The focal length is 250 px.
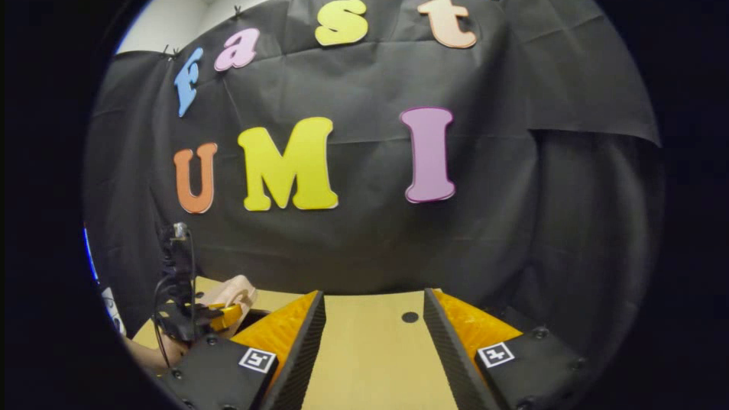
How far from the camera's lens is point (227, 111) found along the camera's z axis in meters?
0.78

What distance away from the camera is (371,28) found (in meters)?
0.66

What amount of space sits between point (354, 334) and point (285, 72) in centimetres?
99.0

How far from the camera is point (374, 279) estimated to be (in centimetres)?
86.7

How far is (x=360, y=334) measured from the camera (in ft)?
2.19

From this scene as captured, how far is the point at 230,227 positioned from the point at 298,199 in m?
0.33

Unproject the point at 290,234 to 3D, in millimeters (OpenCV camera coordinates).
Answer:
(-253, 113, 832)

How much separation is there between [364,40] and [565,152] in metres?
0.80

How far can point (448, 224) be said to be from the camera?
31.82 inches

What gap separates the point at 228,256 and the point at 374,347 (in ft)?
2.26

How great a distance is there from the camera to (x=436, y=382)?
0.44m

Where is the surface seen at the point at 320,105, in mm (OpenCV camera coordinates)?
(-139, -358, 732)

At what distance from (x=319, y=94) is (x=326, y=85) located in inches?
1.57

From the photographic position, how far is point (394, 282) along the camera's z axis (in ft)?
2.84

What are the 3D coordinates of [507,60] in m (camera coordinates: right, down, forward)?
(0.537, -0.633, 0.692)

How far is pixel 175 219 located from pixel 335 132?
0.86m

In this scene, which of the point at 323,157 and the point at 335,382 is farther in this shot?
the point at 323,157

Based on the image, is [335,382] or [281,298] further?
[281,298]

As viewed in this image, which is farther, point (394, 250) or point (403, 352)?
point (394, 250)

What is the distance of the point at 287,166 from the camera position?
78.6 centimetres

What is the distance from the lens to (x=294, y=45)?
27.25 inches
